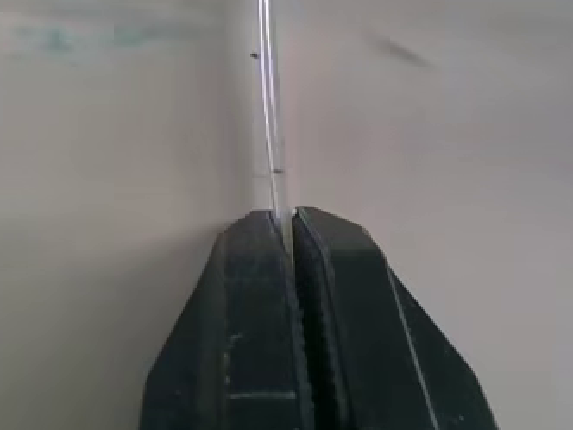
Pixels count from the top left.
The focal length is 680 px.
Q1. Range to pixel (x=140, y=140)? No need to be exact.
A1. 115 mm

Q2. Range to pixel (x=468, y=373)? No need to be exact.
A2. 66 mm

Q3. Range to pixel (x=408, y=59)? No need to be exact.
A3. 130 mm

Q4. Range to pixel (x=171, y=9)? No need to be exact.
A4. 129 mm

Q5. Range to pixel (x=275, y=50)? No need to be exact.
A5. 127 mm

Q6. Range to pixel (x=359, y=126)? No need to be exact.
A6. 121 mm

